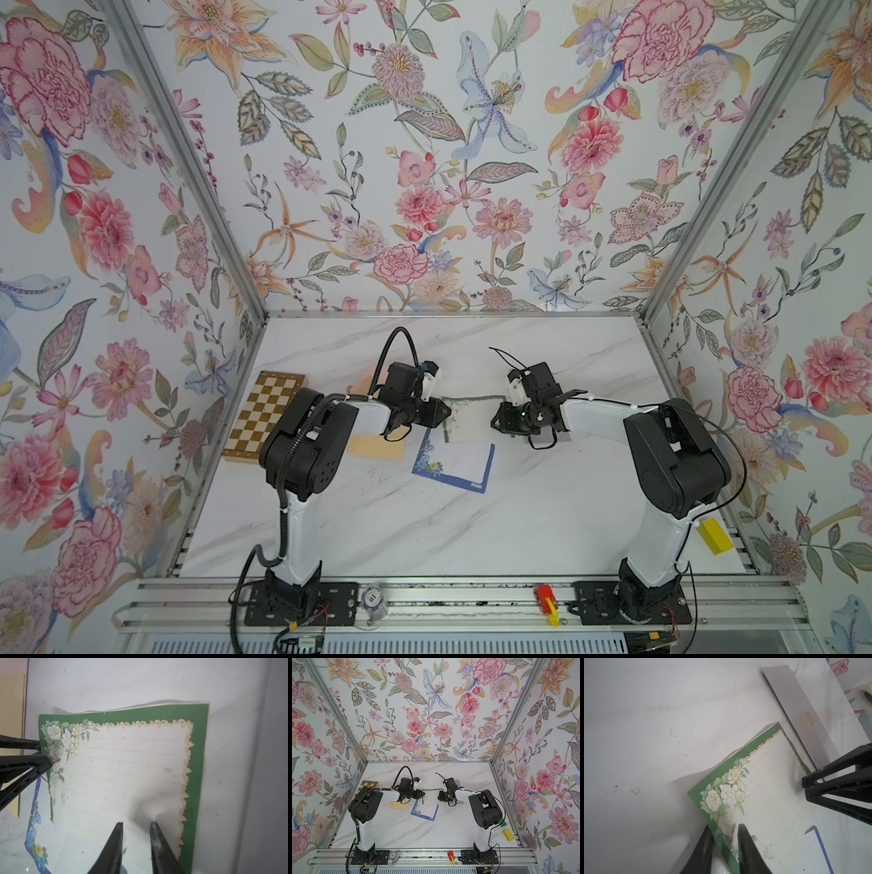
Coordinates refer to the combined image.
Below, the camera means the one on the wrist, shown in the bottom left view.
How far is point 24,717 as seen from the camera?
0.166 m

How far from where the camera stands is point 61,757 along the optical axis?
135 mm

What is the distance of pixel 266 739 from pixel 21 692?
277mm

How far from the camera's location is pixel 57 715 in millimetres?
132

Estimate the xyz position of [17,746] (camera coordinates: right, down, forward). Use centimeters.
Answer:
(-13.4, -1.9, 11.7)

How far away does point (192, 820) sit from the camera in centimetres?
8.8

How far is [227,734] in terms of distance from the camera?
76mm

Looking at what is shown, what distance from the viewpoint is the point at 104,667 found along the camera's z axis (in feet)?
0.342

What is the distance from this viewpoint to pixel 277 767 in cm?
6.9

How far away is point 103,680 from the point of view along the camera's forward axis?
10.6 centimetres

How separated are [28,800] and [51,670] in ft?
0.579

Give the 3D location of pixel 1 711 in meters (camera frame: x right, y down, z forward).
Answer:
(-0.250, -0.089, 0.191)

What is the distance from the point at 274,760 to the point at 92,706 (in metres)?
0.137

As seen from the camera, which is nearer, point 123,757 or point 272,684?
point 272,684

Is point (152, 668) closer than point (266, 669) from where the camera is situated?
No

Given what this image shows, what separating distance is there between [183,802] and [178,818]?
0.012 m
